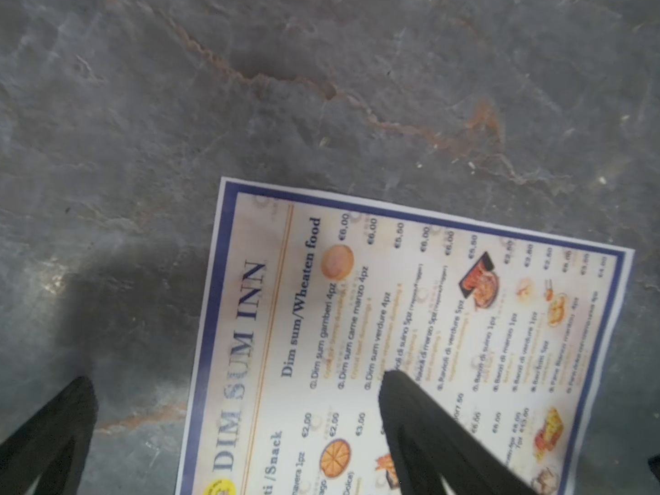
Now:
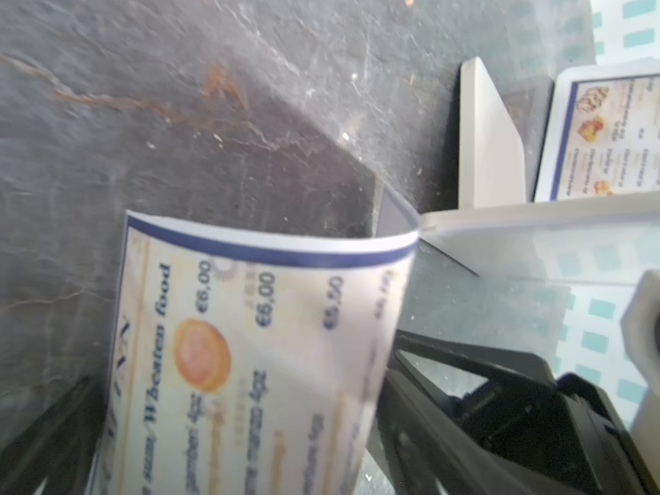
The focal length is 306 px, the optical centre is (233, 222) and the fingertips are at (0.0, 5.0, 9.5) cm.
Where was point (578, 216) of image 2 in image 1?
out of view
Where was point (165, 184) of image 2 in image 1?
[421, 197]
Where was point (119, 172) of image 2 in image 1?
[393, 182]
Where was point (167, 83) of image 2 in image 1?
[441, 116]
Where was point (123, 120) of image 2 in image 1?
[404, 143]
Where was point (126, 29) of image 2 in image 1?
[421, 74]
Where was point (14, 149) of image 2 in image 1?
[335, 157]
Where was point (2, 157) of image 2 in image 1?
[329, 161]
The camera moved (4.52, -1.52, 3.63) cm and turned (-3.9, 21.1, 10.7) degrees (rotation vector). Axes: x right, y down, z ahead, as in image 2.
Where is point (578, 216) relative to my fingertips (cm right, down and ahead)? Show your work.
Match in image 1: out of view, so can't triangulate
Estimated depth ≈ 14.0 cm
Right of the camera = (x − centre x) × depth / focal length = (578 − 233) × 14.0 / 306 = 15.8 cm
Down from the camera = (y − centre y) × depth / focal length = (216 − 222) × 14.0 / 306 = -0.3 cm
From the fingertips = (right, down, depth) − fingertips = (15.8, -0.3, 14.0) − (0.0, 5.0, 9.5) = (15.8, -5.3, 4.5) cm
If I closed now, would that point be between the fingertips? no
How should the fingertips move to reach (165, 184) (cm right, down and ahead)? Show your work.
Match in image 1: (421, 197)
Lens distortion: small
Without the rotation = (421, 197) rotated by (3.9, -21.1, -10.7) degrees = (283, 160)
Parallax in x = 283 − 165 = 118 px
Pixels from centre = 283 − 233 = 50 px
Depth = (focal length × move right − pixels from centre × move ahead) / parallax = (306 × 4.52 − 50 × 3.63) / 118 = (1383.12 − 181.5) / 118 = 1201.62 / 118 = 10.2 cm
Right of the camera = (x − centre x) × depth / focal length = (165 − 233) × 10.2 / 306 = -2.3 cm
Down from the camera = (y − centre y) × depth / focal length = (184 − 222) × 10.2 / 306 = -1.3 cm
From the fingertips = (right, down, depth) − fingertips = (-2.3, -1.3, 10.2) − (0.0, 5.0, 9.5) = (-2.3, -6.3, 0.7) cm
If I closed now, would that point be between the fingertips? no
